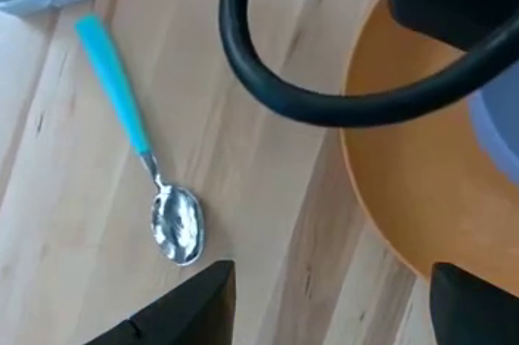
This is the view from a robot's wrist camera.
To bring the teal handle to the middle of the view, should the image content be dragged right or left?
right
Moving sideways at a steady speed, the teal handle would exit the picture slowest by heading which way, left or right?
right
